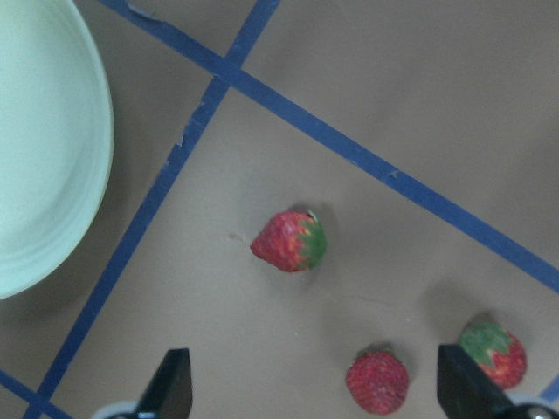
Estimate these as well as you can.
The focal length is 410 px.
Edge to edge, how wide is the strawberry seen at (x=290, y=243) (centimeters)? 3.1
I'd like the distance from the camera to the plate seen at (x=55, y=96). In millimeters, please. 210
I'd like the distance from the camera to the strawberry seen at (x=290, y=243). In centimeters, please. 19.1
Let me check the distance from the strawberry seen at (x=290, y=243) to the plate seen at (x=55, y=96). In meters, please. 0.144
